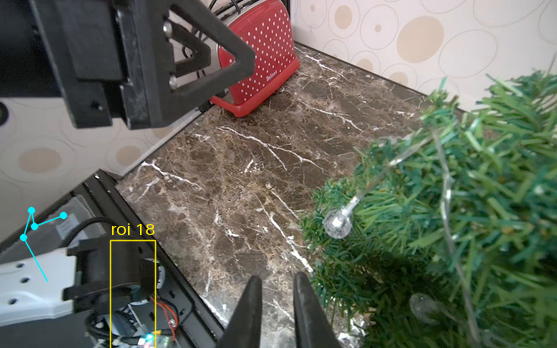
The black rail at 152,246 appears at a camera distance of 398 millimeters.
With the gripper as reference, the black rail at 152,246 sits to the left.
